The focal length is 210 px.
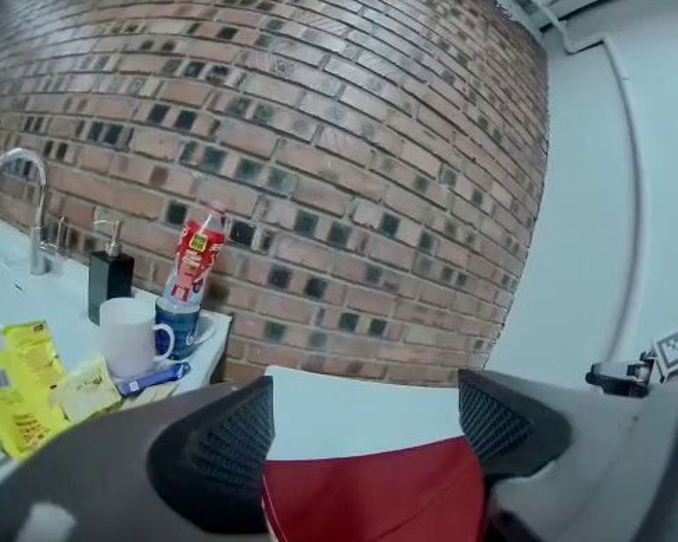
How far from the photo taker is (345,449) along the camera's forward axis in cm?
26.7

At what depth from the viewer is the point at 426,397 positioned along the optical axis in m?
0.47

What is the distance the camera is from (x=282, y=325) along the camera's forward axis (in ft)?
1.47

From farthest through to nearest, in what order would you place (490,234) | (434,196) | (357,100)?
(490,234) > (434,196) > (357,100)

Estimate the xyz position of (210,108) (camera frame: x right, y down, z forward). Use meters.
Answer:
(-0.267, -0.327, 0.335)

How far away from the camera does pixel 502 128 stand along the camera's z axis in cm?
48.6

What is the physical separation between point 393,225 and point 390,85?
0.35 m

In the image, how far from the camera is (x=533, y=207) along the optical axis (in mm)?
570

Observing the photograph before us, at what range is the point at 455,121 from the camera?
17.69 inches

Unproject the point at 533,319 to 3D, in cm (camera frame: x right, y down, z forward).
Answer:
(64.7, 16.1, 52.2)

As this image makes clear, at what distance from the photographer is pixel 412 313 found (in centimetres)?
51.8

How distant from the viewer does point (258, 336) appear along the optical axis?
440 millimetres

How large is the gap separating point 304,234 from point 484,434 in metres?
0.41

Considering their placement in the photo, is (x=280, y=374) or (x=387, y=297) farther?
(x=387, y=297)

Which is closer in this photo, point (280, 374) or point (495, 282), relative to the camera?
point (280, 374)

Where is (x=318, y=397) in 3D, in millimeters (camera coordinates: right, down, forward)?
(-45, 251, 379)

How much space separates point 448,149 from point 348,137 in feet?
0.89

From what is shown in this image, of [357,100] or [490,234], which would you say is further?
[490,234]

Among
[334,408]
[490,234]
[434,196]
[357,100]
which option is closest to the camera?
[334,408]

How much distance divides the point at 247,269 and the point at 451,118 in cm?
63.2

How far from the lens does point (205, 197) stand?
0.37 meters

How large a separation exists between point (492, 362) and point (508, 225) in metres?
0.50

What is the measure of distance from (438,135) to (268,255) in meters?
0.51
